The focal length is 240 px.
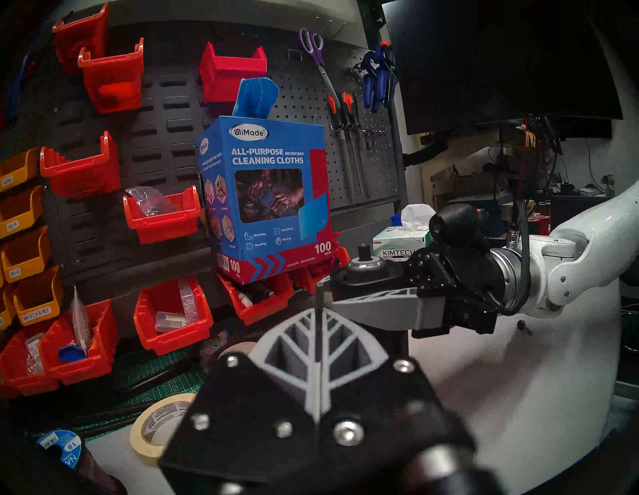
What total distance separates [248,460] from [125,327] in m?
0.52

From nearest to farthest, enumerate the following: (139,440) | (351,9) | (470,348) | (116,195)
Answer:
(139,440), (470,348), (116,195), (351,9)

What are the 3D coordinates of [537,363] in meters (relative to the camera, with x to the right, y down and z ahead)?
(0.305, 0.161, 0.279)

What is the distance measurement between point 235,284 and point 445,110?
61.9cm

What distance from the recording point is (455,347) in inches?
14.32

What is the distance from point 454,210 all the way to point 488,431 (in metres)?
0.24

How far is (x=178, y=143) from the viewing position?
463 millimetres

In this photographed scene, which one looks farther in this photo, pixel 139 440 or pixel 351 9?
pixel 351 9

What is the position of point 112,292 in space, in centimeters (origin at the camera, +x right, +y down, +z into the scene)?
(-41.0, 8.7, 42.5)

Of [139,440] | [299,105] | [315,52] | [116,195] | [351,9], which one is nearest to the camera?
[139,440]

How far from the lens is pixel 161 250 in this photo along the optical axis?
468 millimetres

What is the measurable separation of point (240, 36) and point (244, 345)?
0.70 meters

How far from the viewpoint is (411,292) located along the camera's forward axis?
176mm

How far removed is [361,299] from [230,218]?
0.24 meters

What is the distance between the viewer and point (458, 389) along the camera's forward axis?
0.28 m

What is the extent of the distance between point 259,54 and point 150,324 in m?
0.51

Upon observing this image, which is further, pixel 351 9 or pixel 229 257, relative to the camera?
pixel 351 9

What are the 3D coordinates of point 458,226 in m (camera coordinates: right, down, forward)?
(0.124, -0.020, 0.208)

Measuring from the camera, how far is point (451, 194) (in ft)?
3.70

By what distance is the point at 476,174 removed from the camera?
3.451 ft

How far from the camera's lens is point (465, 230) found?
0.21 metres

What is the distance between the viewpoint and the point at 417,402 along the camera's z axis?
0.198 feet
